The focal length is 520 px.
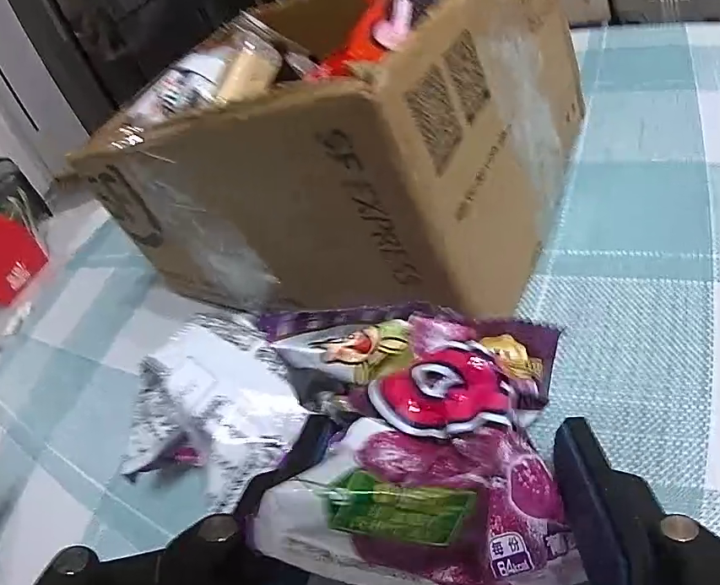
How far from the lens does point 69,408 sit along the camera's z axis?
0.915 ft

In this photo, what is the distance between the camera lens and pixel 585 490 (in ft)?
0.28

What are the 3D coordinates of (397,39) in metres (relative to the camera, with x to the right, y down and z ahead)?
(0.010, -0.089, 0.168)

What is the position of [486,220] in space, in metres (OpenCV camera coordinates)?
(0.039, -0.023, 0.159)

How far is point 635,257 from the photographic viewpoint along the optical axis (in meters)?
0.18

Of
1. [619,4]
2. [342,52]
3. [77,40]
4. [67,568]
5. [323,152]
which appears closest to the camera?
[67,568]

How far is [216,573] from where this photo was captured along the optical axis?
7.1 centimetres

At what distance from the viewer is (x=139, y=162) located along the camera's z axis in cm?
19.2

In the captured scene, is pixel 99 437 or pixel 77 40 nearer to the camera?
pixel 99 437

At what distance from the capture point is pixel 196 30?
6.528ft

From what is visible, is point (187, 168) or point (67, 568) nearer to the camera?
point (67, 568)

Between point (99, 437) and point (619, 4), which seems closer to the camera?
point (99, 437)

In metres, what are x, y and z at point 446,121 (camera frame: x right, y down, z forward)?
(0.022, -0.046, 0.134)

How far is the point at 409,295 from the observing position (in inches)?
6.35

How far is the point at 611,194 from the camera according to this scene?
0.21 metres

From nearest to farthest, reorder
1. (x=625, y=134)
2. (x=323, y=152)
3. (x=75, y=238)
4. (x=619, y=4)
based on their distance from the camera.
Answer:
1. (x=323, y=152)
2. (x=625, y=134)
3. (x=75, y=238)
4. (x=619, y=4)

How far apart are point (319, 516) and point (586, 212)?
0.18 m

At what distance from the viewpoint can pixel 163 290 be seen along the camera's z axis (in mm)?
316

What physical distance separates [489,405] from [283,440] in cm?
7.3

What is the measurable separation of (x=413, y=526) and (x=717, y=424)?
0.340 feet

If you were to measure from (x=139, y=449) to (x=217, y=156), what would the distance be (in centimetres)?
11.2

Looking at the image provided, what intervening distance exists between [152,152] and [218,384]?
8.8cm

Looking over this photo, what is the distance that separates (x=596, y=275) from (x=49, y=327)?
0.40m
